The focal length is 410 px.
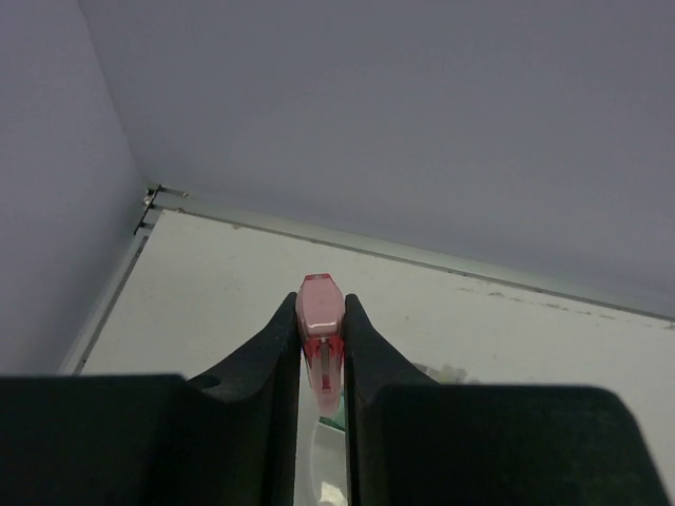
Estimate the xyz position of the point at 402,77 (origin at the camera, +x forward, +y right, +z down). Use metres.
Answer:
(0.351, 0.050, -0.153)

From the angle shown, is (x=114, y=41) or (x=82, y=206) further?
(x=82, y=206)

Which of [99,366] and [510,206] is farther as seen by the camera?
[510,206]

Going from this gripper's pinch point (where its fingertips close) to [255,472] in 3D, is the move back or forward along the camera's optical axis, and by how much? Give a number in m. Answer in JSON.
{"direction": "back", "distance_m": 0.085}

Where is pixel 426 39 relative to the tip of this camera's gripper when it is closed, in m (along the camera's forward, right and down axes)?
(0.173, 0.073, -0.195)

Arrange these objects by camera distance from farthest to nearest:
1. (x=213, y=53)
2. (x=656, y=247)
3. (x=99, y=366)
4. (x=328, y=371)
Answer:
(x=656, y=247) → (x=99, y=366) → (x=213, y=53) → (x=328, y=371)

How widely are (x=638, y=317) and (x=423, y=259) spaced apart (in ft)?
0.935

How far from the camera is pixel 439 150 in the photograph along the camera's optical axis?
0.409 m

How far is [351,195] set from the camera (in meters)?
0.486

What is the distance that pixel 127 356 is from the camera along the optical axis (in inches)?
15.69

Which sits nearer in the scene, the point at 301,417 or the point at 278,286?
the point at 301,417

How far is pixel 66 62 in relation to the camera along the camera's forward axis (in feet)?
1.134

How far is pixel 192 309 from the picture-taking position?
435mm

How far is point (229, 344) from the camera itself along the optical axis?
0.422 m

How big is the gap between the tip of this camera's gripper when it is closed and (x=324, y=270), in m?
0.338

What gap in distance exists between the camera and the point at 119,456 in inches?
1.23

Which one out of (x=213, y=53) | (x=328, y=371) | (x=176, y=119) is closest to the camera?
(x=328, y=371)

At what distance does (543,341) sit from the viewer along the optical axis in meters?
0.480

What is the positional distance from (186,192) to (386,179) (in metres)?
0.261

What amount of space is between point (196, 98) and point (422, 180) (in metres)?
0.247

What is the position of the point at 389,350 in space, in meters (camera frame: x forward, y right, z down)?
(0.096, 0.011, 0.022)

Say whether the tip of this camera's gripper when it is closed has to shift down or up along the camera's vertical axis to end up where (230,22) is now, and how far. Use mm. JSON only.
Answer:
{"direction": "up", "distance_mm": 217}

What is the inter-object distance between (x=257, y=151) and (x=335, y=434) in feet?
0.991

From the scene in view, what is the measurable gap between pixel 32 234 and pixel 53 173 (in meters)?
0.056

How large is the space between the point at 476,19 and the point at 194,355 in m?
0.386

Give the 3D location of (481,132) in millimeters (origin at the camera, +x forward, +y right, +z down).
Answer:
(384, 129, -116)

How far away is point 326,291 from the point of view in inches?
5.26
